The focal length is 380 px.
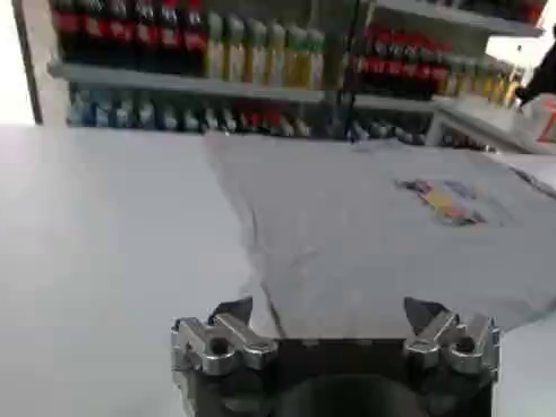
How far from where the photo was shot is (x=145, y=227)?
1.261 ft

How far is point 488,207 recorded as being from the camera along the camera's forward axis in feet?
1.750

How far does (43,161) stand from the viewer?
483 millimetres

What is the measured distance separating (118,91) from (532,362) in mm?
1502

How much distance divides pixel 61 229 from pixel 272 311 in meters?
0.216

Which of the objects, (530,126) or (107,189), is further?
(530,126)

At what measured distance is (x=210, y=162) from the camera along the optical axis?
540mm

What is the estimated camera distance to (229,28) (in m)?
1.250

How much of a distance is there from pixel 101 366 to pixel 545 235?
538mm

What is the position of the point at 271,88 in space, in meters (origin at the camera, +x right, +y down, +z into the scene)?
(-0.021, -0.417, 1.318)

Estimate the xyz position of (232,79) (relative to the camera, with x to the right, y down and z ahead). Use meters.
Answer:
(-0.153, -0.443, 1.308)

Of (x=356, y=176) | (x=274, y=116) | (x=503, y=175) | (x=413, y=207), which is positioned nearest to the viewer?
(x=413, y=207)

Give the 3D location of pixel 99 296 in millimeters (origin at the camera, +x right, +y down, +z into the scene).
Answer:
(-136, 67, 295)

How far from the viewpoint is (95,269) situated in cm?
32.3

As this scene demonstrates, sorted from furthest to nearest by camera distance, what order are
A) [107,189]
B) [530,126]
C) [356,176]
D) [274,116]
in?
[274,116]
[530,126]
[356,176]
[107,189]

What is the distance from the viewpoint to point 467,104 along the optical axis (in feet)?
4.093

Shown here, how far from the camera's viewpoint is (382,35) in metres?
1.428

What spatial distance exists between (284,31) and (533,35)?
109.4cm

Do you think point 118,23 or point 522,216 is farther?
point 118,23

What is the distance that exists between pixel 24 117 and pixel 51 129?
1.191 m

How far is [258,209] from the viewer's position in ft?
1.459

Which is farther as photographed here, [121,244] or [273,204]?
[273,204]

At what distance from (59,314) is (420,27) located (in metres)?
1.862
